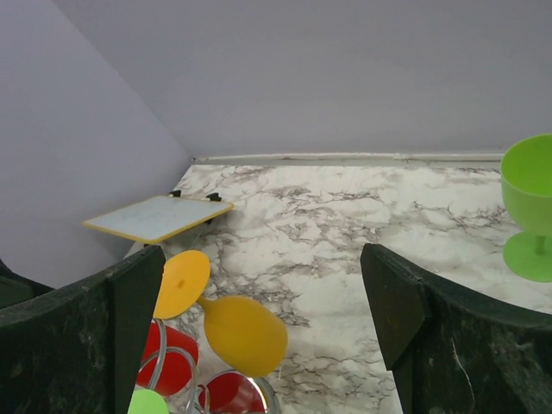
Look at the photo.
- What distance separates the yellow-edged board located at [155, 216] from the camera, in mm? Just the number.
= 717
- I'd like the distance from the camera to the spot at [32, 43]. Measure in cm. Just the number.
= 69.2
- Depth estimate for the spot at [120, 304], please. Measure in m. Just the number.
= 0.106
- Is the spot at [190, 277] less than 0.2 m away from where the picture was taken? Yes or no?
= No.
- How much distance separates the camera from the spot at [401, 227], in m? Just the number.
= 0.539
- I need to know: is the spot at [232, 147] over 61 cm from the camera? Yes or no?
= Yes.
